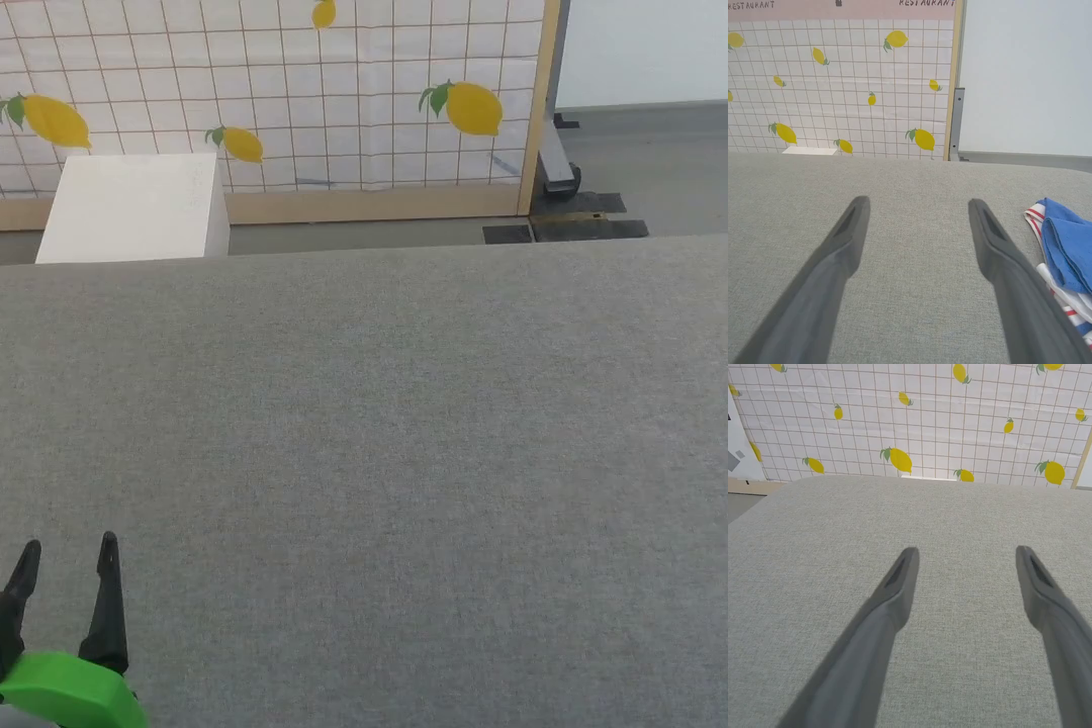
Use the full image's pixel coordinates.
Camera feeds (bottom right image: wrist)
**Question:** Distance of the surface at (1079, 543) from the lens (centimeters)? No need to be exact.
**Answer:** 26 cm

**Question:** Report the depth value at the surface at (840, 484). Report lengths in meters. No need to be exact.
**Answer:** 0.44 m

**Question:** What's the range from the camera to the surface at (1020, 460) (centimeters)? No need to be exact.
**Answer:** 80 cm

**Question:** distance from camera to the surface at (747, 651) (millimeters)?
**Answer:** 215 mm

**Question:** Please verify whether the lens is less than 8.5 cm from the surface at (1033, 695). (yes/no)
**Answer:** no

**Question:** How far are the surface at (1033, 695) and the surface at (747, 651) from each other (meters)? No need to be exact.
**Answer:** 0.22 m

